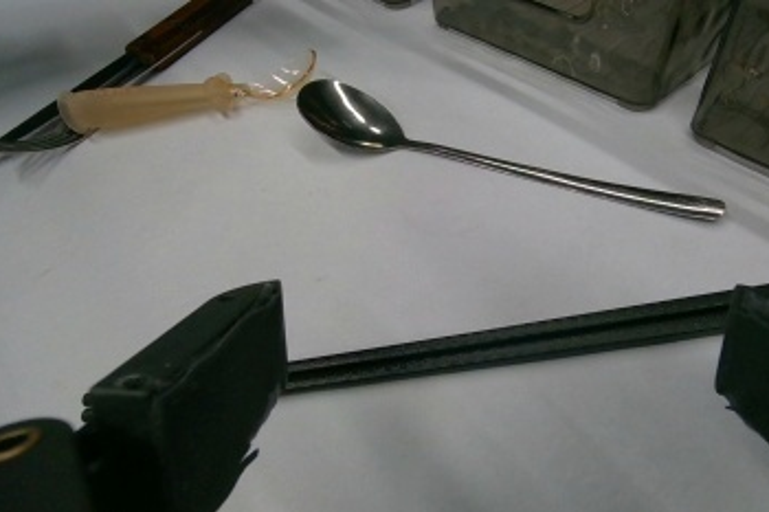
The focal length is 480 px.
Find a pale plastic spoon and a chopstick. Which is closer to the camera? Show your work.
Pale plastic spoon: at (124, 106), depth ≈ 23.4 cm
Chopstick: at (666, 321), depth ≈ 14.5 cm
Comparison: 14.5 < 23.4
Closer to the camera: chopstick
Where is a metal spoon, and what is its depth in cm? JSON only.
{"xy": [341, 110], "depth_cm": 20.8}
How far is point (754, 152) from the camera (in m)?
0.182
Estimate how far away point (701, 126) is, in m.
0.194
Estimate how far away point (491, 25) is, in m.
0.250
